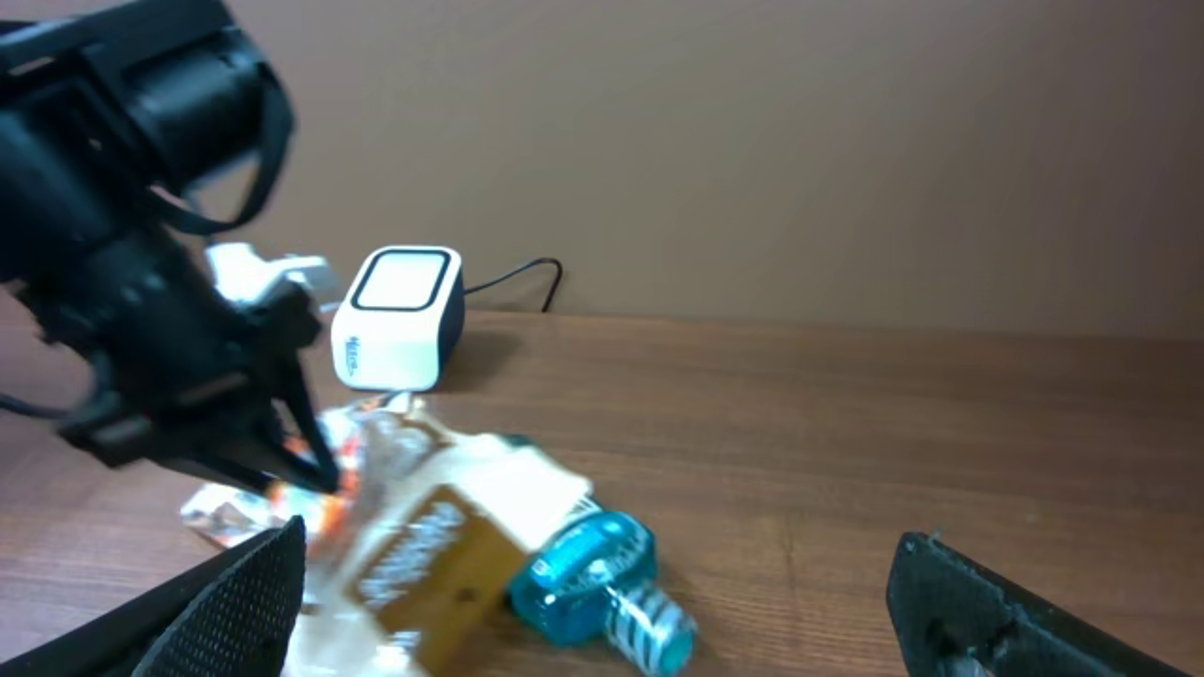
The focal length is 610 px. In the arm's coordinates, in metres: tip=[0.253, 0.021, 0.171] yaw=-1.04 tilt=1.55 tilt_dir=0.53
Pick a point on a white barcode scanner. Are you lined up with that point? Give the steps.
White barcode scanner: pixel (399, 318)
Going straight down, the gripper lands: below the image
Gap right in the image ≈ -0.159 m
Gap up in the image ≈ 0.371 m
Image right, in the arm's axes = (cos(yaw), sin(yaw)) = (cos(-1.04), sin(-1.04)) = (0.506, -0.862)
Image up, in the arm's axes = (-sin(yaw), cos(yaw)) = (0.862, 0.506)
Move = gap right × image right + gap up × image up = -0.159 × (0.506, -0.862) + 0.371 × (0.862, 0.506) = (0.239, 0.325) m
Goal = tip + move = (0.253, 0.021) + (0.239, 0.325) = (0.492, 0.346) m
Distance to move = √(0.239² + 0.325²) = 0.403 m
Lined up (within 0.02 m)? 0.403 ≥ 0.02, so no
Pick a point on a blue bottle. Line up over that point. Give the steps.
Blue bottle: pixel (587, 595)
Going straight down, the gripper lands: below the image
Gap right in the image ≈ -0.004 m
Gap up in the image ≈ 0.117 m
Image right, in the arm's axes = (cos(yaw), sin(yaw)) = (cos(-1.04), sin(-1.04)) = (0.506, -0.862)
Image up, in the arm's axes = (-sin(yaw), cos(yaw)) = (0.862, 0.506)
Move = gap right × image right + gap up × image up = -0.004 × (0.506, -0.862) + 0.117 × (0.862, 0.506) = (0.099, 0.063) m
Goal = tip + move = (0.253, 0.021) + (0.099, 0.063) = (0.352, 0.084) m
Distance to move = √(0.099² + 0.063²) = 0.117 m
Lined up already (within 0.02 m)? 0.117 ≥ 0.02, so no
